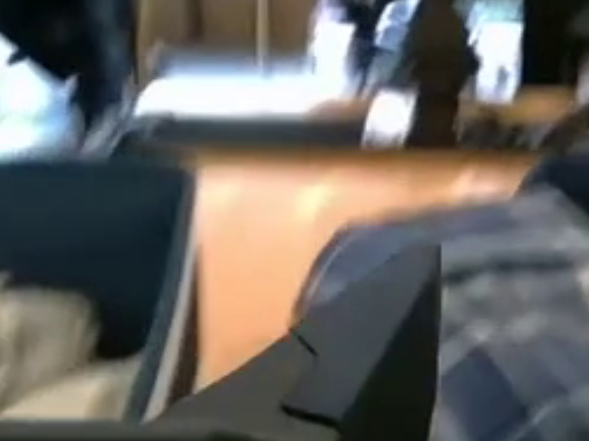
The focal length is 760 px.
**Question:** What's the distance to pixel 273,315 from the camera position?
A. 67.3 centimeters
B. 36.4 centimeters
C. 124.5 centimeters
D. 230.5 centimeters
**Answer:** A.

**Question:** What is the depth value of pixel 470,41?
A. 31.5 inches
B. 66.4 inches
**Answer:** A.

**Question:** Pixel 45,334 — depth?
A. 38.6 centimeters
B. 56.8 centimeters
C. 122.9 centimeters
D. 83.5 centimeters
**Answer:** A.

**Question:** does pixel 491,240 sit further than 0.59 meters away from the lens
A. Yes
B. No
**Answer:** B.

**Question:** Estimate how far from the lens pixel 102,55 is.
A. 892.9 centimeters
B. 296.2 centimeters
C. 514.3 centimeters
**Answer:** B.

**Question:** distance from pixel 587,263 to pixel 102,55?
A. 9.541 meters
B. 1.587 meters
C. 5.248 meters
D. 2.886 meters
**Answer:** D.

